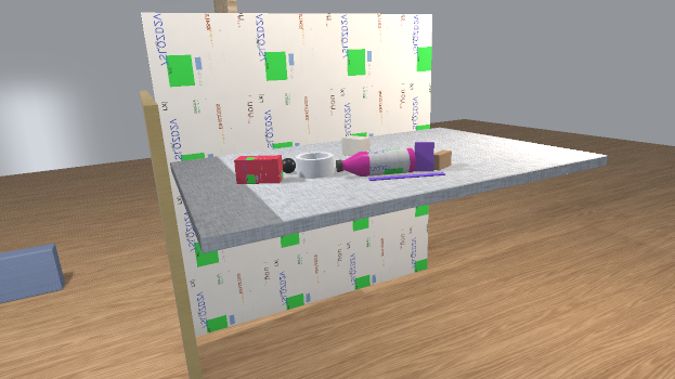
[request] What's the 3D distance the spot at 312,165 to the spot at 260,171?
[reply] 5 inches
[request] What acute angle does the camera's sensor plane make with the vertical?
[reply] 17°
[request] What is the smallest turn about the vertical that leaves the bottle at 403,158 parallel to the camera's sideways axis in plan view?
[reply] 9°
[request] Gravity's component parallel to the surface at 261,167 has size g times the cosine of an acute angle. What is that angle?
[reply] 0°
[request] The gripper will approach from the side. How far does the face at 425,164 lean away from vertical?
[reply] 0°
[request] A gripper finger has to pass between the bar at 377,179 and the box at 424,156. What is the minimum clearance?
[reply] 1 inch
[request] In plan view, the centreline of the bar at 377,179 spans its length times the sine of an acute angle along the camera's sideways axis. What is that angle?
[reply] 84°
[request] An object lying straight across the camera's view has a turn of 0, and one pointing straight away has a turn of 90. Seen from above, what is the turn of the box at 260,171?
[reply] 5°
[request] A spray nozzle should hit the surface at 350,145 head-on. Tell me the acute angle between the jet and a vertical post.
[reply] 90°
